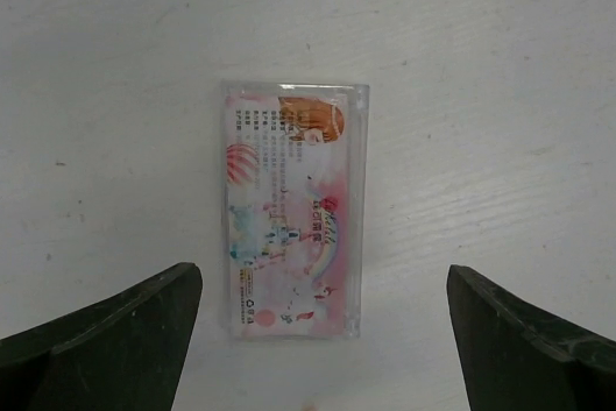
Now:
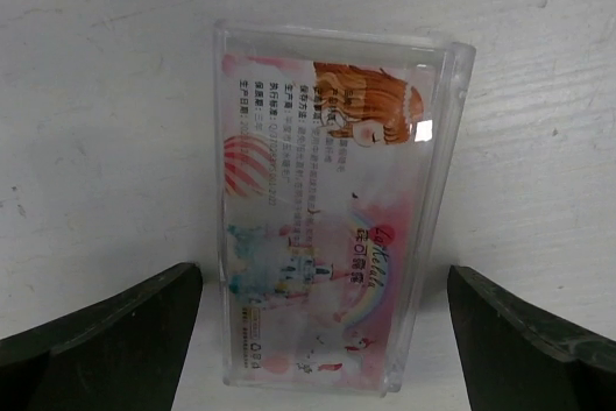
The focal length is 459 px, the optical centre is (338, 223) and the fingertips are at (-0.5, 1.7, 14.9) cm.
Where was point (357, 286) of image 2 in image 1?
[318, 244]
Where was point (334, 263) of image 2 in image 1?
[301, 228]
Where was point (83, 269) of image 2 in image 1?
[121, 262]
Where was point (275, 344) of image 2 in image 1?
[263, 298]
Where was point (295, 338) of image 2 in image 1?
[278, 292]
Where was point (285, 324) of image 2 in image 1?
[270, 280]
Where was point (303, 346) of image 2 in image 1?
[284, 298]
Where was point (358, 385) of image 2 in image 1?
[327, 331]
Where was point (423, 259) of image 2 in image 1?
[359, 219]
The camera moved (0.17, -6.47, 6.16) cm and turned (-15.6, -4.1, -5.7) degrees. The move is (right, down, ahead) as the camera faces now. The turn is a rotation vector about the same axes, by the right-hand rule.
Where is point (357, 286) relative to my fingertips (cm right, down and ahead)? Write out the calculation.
Same point in image 1: (318, 244)
Lens distortion: small
Corrected for the turn = (318, 244) rotated by (15.6, 4.1, 5.7) degrees = (355, 117)
Disparity in y = 117 - 286 = -169 px
Pixels from centre = 117 - 223 = -106 px
Depth = (focal length × move down - pixels from centre × move ahead) / disparity = (459 × (-6.47) - (-106) × 6.16) / (-169) = (-2969.73 - (-652.96)) / (-169) = -2316.77 / (-169) = 13.7 cm
Right of the camera = (x - centre x) × depth / focal length = (357 - 338) × 13.7 / 459 = 0.6 cm
Down from the camera = (y - centre y) × depth / focal length = (286 - 223) × 13.7 / 459 = 1.9 cm
From the fingertips = (right, down, depth) - fingertips = (0.6, 1.9, 13.7) - (-0.5, 1.7, 14.9) = (1.1, 0.2, -1.2) cm
Would closing now pinch that exact spot? yes
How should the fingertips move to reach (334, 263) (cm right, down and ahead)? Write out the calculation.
Same point in image 1: (301, 228)
Lens distortion: small
Corrected for the turn = (301, 228) rotated by (15.6, 4.1, 5.7) degrees = (339, 98)
Disparity in y = 98 - 263 = -165 px
Pixels from centre = 98 - 223 = -125 px
Depth = (focal length × move down - pixels from centre × move ahead) / disparity = (459 × (-6.47) - (-125) × 6.16) / (-165) = (-2969.73 - (-770)) / (-165) = -2199.73 / (-165) = 13.3 cm
Right of the camera = (x - centre x) × depth / focal length = (334 - 338) × 13.3 / 459 = -0.1 cm
Down from the camera = (y - centre y) × depth / focal length = (263 - 223) × 13.3 / 459 = 1.2 cm
From the fingertips = (right, down, depth) - fingertips = (-0.1, 1.2, 13.3) - (-0.5, 1.7, 14.9) = (0.4, -0.5, -1.6) cm
Would closing now pinch that exact spot? maybe
